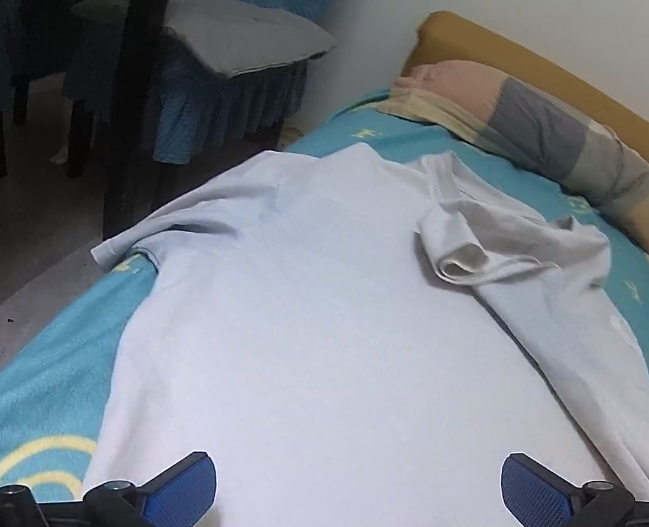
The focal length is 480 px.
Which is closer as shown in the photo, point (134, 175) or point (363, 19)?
point (134, 175)

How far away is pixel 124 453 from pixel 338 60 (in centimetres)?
120.7

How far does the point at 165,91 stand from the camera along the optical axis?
0.76 meters

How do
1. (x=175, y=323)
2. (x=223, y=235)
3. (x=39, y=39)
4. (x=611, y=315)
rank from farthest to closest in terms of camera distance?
(x=39, y=39), (x=611, y=315), (x=223, y=235), (x=175, y=323)

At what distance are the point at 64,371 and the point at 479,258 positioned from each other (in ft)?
0.93

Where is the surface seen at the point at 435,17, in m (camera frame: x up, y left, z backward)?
(0.574, -0.237, -0.982)

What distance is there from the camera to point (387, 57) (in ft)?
3.79

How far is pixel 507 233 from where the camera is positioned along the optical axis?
15.40 inches

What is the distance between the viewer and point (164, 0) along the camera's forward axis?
0.64 meters

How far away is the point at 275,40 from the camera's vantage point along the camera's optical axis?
83.8 cm

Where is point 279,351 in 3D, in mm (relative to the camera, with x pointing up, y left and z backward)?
(-47, 24, -253)

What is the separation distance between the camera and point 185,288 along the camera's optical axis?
0.865 feet

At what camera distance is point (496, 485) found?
0.715 ft

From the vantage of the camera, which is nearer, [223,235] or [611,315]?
[223,235]

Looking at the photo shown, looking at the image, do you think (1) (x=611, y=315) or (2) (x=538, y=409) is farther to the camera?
(1) (x=611, y=315)

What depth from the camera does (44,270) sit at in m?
0.79

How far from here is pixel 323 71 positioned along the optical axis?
1232 mm

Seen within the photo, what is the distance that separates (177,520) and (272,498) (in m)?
0.09

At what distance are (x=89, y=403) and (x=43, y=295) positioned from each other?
667 millimetres

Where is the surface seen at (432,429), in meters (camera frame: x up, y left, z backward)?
(-0.087, -0.057, -0.239)

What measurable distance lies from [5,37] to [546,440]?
1.08m

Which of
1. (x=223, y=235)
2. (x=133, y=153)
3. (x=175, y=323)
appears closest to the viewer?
(x=175, y=323)

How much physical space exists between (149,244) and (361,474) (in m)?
0.21
